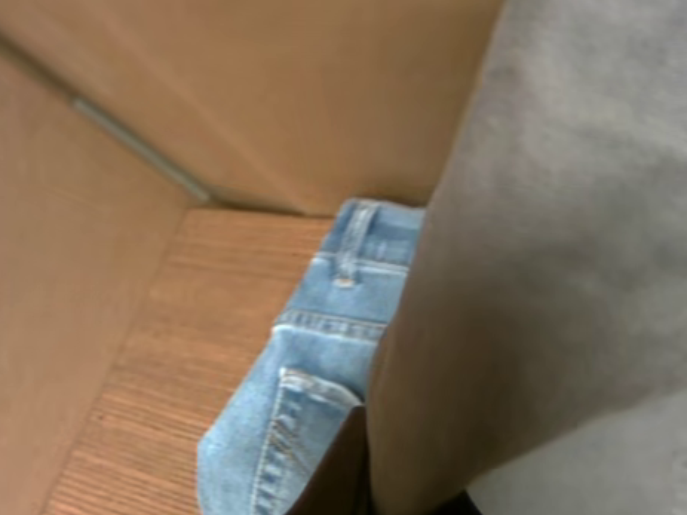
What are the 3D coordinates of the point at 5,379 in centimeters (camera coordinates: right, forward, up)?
(-20.4, 31.0, -7.4)

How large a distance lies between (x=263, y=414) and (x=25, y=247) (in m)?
0.184

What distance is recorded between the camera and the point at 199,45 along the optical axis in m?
0.228

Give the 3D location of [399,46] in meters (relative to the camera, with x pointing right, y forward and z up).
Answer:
(0.022, 0.187, 0.082)

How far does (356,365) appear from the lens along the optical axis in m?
0.256

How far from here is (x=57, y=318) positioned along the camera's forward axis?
1.088 feet

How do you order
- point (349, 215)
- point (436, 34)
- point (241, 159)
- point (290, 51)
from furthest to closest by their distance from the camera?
point (241, 159)
point (349, 215)
point (290, 51)
point (436, 34)

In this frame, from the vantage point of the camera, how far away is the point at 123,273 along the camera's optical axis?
1.218 ft

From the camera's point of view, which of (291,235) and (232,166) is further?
(291,235)

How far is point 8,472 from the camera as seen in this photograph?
0.316 m

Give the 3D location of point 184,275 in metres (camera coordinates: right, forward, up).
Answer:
(-0.123, 0.388, -0.014)

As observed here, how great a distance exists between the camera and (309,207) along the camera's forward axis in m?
0.357

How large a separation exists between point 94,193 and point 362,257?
19.8 cm

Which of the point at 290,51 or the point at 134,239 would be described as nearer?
the point at 290,51

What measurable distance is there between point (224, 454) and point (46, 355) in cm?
15.8

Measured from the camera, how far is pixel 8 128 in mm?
296

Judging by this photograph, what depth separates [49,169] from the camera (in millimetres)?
319

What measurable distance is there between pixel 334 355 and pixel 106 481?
189mm

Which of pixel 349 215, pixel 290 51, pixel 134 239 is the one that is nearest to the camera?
pixel 290 51

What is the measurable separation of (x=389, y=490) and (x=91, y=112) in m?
0.345

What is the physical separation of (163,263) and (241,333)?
0.106 meters

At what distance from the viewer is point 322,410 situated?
251 millimetres

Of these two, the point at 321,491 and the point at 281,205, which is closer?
the point at 321,491
